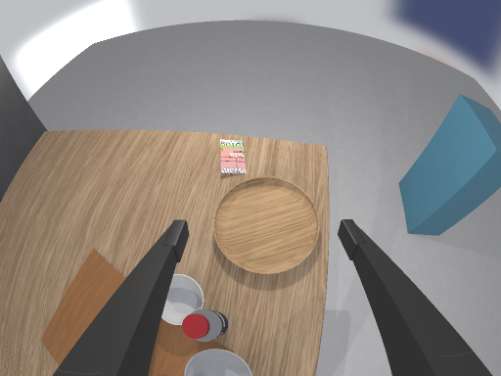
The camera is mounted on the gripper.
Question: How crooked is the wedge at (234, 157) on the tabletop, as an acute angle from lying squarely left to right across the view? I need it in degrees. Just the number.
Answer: 84

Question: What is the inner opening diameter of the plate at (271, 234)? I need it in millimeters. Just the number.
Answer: 196

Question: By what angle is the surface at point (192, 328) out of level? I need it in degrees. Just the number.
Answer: 0

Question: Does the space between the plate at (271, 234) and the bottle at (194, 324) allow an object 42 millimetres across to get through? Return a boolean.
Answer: true

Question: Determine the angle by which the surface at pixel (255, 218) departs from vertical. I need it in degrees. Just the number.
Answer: 90

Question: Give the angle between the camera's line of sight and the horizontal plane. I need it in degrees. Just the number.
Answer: 57

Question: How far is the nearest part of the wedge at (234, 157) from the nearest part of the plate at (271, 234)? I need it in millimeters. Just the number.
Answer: 35

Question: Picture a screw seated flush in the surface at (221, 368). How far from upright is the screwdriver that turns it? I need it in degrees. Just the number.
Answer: 0

